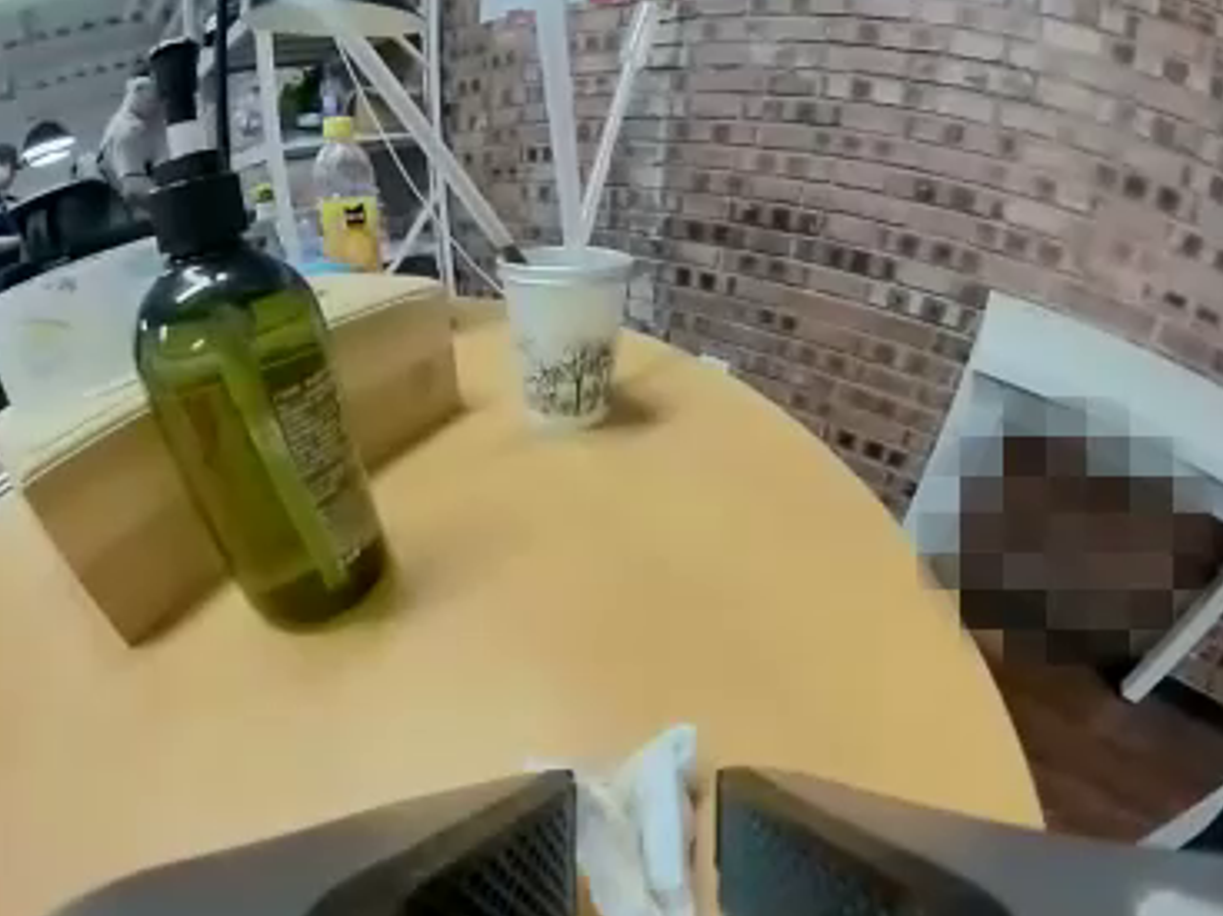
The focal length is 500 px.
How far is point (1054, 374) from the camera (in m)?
0.46
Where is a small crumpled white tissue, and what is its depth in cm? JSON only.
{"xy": [641, 854], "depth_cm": 11.3}
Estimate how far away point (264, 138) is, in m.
1.08
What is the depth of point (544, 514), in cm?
23.7
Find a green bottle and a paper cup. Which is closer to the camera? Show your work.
Green bottle: pixel (258, 438), depth ~ 12.9 cm
Paper cup: pixel (564, 341), depth ~ 26.0 cm
Compare the depths: 12.9 < 26.0
Answer: green bottle
